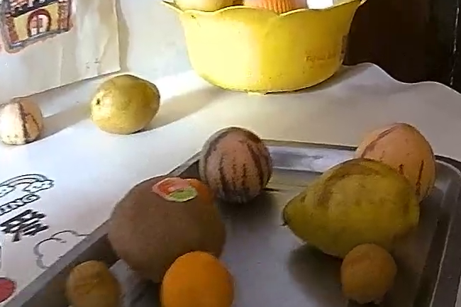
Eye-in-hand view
1. If this photo were mirrored left to right, would the green-yellow fruit near (361, 201) end up on the right half?
no
2. Using only one horizontal arrow key, which one, right or left, walks a crosshair from the green-yellow fruit near (361, 201) onto the small orange fruit near (195, 296)?
left
